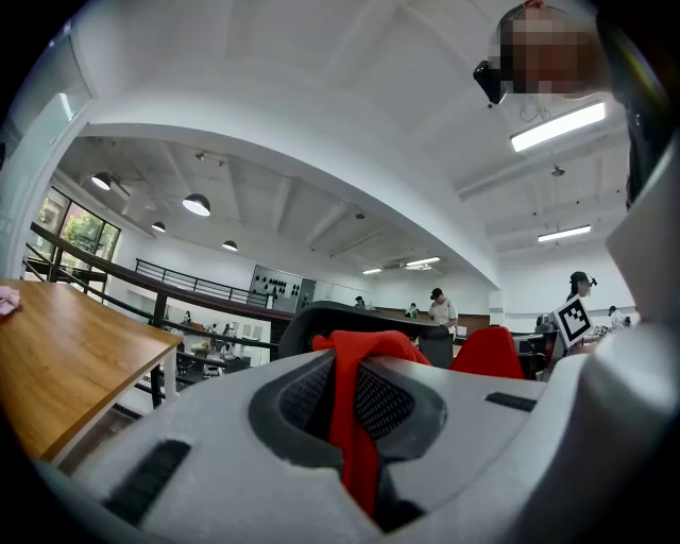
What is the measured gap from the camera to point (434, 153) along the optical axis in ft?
6.899

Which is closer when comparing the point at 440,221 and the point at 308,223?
the point at 440,221

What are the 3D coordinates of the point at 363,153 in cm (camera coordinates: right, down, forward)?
(27.0, -133.8, 156.7)

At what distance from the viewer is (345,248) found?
6.287 m

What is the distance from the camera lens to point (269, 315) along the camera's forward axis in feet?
3.274

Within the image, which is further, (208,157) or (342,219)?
(342,219)

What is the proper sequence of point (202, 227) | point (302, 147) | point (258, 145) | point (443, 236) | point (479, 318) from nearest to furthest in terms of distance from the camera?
point (258, 145) < point (302, 147) < point (443, 236) < point (479, 318) < point (202, 227)

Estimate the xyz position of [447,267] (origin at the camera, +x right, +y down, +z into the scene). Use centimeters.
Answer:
(394.0, -14.4, 521.3)

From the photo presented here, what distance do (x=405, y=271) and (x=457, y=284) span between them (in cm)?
218.1

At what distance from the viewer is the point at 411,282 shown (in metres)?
6.163

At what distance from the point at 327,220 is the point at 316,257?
2.768 m

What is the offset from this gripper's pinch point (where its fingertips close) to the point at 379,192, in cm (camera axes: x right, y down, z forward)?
(40.8, -87.5, 144.2)

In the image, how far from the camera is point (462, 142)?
1.724 m

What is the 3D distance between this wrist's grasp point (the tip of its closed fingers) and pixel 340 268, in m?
7.477

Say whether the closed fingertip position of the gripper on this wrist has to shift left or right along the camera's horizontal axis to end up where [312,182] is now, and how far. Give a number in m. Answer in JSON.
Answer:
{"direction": "left", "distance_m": 0.270}

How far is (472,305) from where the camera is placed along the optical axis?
4230 mm

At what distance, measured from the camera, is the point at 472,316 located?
4.126 m

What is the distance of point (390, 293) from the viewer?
22.034 feet

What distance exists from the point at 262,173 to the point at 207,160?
1.424m

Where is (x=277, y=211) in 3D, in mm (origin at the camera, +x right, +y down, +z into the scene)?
(-2081, -1985, 4979)

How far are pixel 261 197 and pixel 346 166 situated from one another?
3.902 meters

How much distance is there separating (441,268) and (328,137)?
5673 mm

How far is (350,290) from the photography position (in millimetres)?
7427

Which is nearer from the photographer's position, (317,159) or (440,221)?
(317,159)

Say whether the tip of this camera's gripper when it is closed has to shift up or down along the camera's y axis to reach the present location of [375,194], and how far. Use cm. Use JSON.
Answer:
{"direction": "up", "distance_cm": 82.8}

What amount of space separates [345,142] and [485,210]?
344.6cm

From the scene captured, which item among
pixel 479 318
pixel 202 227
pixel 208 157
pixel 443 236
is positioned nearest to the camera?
pixel 443 236
